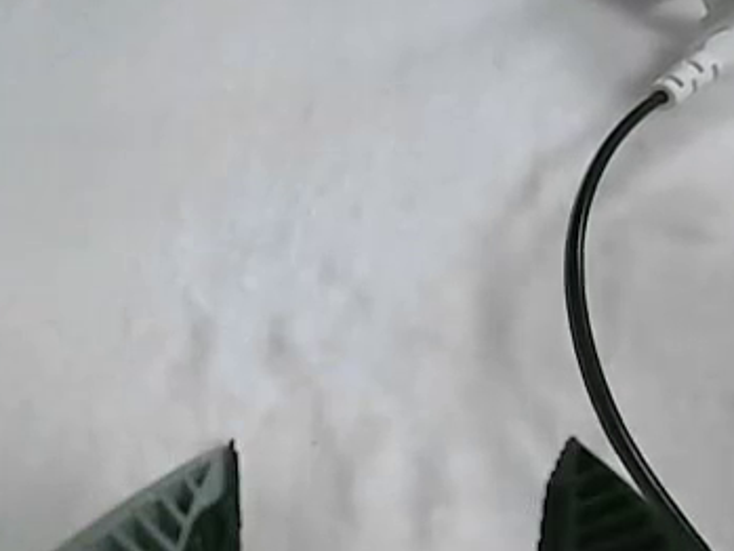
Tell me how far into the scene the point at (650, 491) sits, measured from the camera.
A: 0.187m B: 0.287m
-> A: 0.187m
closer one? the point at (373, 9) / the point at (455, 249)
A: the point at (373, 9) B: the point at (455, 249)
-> B: the point at (455, 249)
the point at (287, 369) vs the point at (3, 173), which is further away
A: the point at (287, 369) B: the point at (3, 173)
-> B: the point at (3, 173)
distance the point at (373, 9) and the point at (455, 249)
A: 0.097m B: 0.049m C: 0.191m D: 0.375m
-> A: 0.097m
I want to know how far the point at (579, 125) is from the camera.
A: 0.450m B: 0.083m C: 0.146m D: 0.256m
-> D: 0.256m
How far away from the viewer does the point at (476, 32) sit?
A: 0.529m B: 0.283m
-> B: 0.283m
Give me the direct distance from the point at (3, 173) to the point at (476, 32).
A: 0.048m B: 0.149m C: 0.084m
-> B: 0.149m
